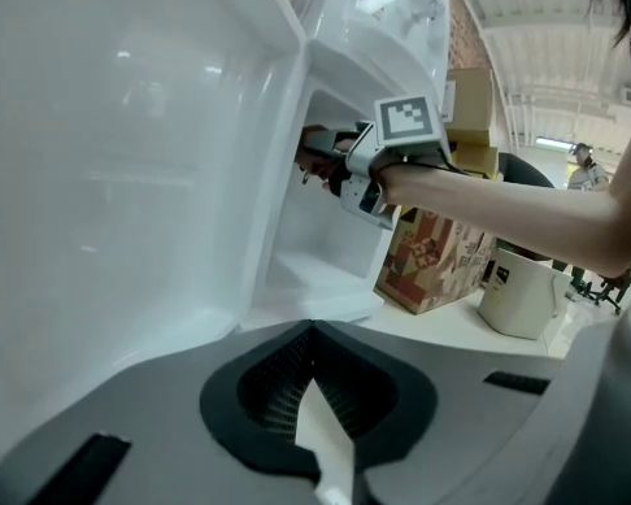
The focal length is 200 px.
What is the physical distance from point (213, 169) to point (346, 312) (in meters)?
0.315

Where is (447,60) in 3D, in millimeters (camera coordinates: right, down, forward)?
(277, -388, 240)

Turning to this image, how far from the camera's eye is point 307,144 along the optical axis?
0.834 feet

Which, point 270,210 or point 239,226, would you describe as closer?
point 239,226

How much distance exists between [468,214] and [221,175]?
0.820 ft

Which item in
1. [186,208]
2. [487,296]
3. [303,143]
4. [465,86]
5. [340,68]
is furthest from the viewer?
[487,296]

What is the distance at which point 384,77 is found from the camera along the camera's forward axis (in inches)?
7.41

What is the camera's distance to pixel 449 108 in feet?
1.384

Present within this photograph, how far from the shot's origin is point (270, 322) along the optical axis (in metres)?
0.264

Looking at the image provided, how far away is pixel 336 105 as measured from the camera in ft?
0.773

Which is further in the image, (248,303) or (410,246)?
(410,246)

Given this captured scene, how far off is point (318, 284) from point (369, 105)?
1.024 ft

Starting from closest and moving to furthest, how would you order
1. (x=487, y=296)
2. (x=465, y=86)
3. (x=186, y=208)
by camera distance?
(x=186, y=208)
(x=465, y=86)
(x=487, y=296)

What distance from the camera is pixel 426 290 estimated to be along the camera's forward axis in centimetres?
46.6

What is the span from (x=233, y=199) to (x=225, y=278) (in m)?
0.084

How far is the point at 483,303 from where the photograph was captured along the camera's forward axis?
544 mm

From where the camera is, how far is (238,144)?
15.2 centimetres

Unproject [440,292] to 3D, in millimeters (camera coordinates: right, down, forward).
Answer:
(366, 127, 522)

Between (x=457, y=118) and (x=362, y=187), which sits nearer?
(x=362, y=187)

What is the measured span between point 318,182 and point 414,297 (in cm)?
39.2

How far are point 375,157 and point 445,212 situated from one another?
0.100 metres

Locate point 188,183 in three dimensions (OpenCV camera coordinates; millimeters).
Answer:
(-102, -52, 135)

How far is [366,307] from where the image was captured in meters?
0.396
